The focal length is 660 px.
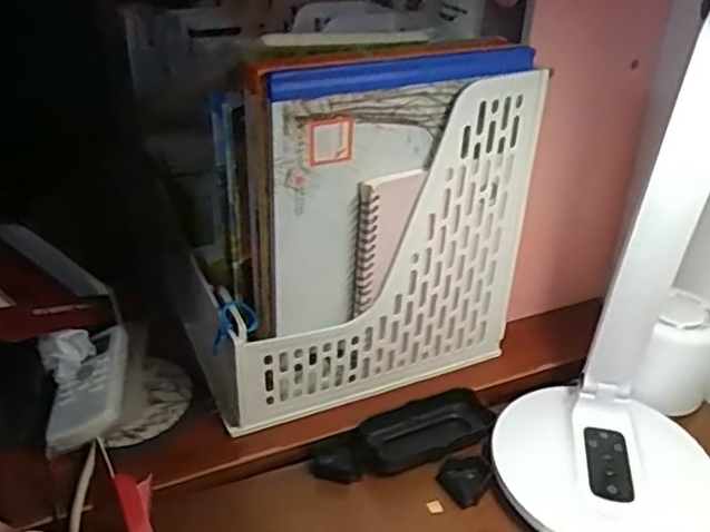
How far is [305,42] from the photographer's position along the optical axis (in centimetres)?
42.2

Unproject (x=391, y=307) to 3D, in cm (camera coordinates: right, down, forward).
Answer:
(3.0, 3.4, 53.1)

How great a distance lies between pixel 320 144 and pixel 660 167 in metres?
0.22

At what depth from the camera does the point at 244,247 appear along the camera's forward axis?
498 mm

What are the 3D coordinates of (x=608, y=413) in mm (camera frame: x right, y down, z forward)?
(206, 120, 535)

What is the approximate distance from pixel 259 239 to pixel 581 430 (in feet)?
0.98

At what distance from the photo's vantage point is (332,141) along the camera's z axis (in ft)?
1.44

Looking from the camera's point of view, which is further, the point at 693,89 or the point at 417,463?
the point at 417,463

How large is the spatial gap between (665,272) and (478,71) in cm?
19.3

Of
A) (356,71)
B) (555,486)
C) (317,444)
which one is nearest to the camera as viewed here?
(356,71)

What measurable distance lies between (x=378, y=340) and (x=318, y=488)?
0.13m

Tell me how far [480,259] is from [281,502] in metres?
0.25

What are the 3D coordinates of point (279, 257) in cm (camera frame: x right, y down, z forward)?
(-5.5, -0.6, 47.7)

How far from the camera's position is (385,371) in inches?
22.43

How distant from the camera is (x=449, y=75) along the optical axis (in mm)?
456

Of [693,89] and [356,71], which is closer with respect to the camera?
[693,89]

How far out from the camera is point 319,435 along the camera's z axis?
0.55 metres

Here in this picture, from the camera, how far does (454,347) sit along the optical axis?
595 mm

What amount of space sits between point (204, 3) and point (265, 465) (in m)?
0.66

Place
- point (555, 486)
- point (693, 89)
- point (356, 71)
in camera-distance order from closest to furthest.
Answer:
point (693, 89)
point (356, 71)
point (555, 486)

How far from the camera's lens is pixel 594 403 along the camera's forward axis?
540mm

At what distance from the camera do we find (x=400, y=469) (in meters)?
0.52

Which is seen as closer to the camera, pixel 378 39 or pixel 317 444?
pixel 378 39
